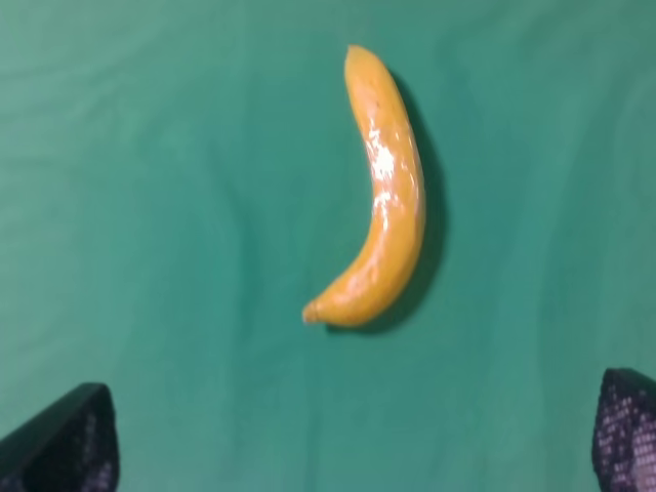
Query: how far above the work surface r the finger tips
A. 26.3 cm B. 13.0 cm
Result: A
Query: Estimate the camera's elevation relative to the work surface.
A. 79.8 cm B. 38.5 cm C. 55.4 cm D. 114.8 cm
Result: B
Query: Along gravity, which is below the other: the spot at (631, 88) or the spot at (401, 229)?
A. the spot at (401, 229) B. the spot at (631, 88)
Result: B
